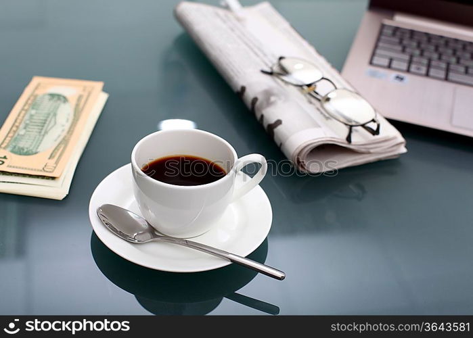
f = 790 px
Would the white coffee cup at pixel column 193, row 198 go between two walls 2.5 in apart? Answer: No.
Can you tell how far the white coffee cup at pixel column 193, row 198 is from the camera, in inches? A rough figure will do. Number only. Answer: 23
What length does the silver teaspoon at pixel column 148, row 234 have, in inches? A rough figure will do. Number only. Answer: 6
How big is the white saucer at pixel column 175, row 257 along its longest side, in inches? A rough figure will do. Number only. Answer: 5
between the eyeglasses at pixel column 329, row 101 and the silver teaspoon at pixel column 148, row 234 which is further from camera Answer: eyeglasses
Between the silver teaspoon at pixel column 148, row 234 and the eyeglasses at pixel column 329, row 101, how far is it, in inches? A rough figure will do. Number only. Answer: 9
